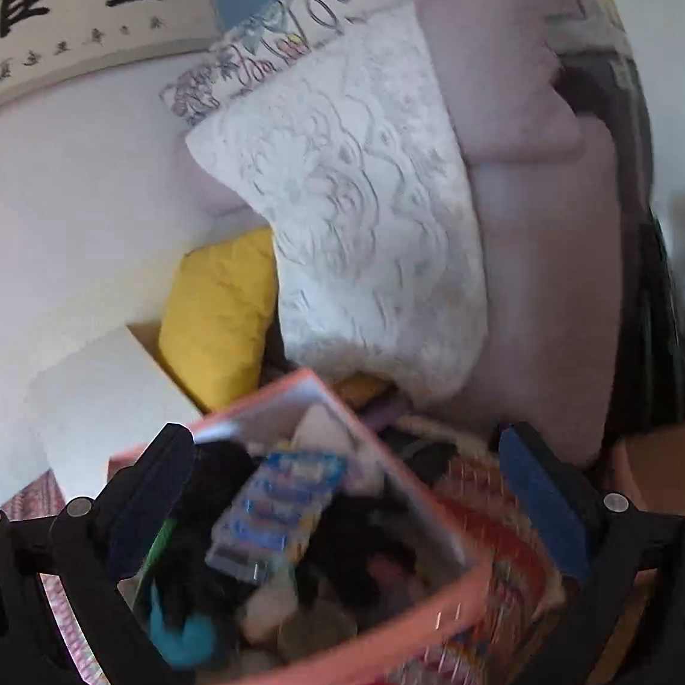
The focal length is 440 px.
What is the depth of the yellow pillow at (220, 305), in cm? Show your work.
True size ≈ 30.8 cm
Opposite edges: (198, 404), (236, 238)
Apparent size = √((236 - 198)² + (404 - 238)²) = 170 px
Depth = focal length · true size / apparent size = 440 · 30.8 / 170 = 79.7 cm
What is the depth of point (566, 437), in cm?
50.9
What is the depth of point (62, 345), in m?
0.768
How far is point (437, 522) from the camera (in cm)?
34.3
